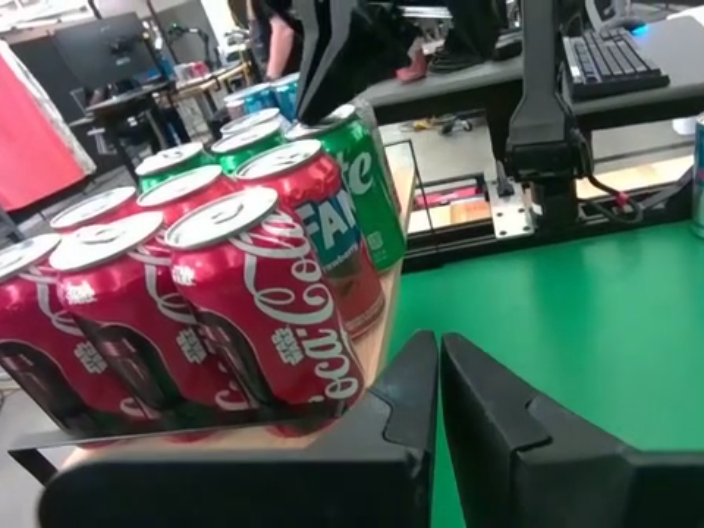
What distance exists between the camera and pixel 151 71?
3.63 m

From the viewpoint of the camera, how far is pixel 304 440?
0.25 metres

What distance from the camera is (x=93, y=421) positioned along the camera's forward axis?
28.1 centimetres

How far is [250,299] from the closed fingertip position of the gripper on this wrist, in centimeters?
11.7

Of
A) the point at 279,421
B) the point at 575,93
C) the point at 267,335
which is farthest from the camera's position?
the point at 575,93

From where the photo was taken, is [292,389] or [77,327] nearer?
[292,389]

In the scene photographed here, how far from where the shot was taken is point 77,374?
10.41 inches

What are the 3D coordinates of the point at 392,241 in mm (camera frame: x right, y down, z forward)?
(31, -17, 362)

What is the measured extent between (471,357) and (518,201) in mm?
634

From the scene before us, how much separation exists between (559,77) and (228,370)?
0.50m

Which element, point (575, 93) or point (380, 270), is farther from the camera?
point (575, 93)

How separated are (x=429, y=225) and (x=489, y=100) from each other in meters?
0.32

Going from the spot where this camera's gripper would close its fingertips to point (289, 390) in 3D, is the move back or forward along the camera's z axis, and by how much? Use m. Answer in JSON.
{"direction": "forward", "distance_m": 0.124}

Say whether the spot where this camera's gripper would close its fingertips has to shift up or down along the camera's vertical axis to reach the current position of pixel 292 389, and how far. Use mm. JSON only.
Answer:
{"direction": "down", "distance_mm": 41}

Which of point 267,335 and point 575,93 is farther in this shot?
point 575,93

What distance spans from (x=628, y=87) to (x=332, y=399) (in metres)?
0.81

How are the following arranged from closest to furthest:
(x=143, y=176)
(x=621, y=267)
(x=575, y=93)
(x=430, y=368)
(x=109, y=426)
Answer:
(x=430, y=368) < (x=109, y=426) < (x=143, y=176) < (x=621, y=267) < (x=575, y=93)

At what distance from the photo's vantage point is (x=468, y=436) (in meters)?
0.08

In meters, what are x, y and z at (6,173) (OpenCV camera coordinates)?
(-3.019, -0.790, 4.423)

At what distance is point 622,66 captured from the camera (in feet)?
2.69

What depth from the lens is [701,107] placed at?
741mm

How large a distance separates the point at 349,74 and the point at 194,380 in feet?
0.67

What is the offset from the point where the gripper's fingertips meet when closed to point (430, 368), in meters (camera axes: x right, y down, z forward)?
(-0.006, -0.002, -0.026)

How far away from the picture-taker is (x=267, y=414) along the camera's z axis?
0.25 meters

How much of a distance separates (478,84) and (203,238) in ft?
2.58

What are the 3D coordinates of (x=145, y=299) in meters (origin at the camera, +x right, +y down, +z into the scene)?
(-0.095, 0.017, 0.230)

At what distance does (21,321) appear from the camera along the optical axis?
248 millimetres
